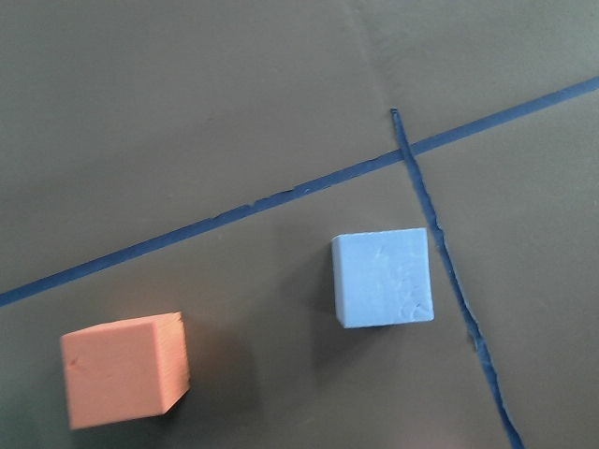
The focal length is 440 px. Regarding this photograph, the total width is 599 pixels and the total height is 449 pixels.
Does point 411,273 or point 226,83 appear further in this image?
point 226,83

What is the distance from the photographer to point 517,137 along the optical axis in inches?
14.07

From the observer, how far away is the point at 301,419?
339mm

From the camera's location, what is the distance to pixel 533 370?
0.344 m

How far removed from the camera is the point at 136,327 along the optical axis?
28.7 cm

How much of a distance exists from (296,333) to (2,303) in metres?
0.235

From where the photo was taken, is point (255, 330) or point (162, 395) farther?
point (255, 330)

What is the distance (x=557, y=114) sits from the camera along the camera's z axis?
14.14 inches

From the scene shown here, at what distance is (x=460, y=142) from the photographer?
0.356 metres

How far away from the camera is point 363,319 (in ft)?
0.936

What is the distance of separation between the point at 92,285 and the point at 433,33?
1.138 ft

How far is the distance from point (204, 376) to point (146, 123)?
0.684 ft

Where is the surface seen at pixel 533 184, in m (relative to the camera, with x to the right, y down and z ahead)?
(0.191, -0.035, 0.355)

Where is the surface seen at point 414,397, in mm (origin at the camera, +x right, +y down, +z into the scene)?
(90, 134, 342)

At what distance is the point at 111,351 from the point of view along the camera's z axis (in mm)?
285

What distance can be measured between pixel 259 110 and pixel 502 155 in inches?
7.94

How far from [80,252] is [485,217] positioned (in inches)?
12.83

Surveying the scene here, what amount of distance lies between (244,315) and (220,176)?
0.113m

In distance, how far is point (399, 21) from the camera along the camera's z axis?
0.363m

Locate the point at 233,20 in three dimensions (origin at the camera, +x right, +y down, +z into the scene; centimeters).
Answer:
(-5.5, -17.2, 36.1)

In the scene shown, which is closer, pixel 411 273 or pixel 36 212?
pixel 411 273
